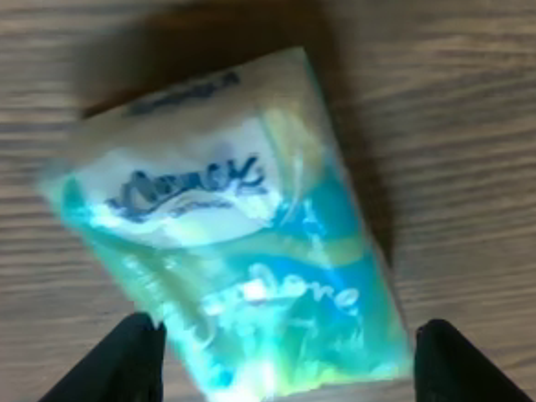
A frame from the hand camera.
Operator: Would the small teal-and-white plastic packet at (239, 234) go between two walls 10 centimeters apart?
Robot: Yes
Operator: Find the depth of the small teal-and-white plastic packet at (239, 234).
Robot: 109 millimeters
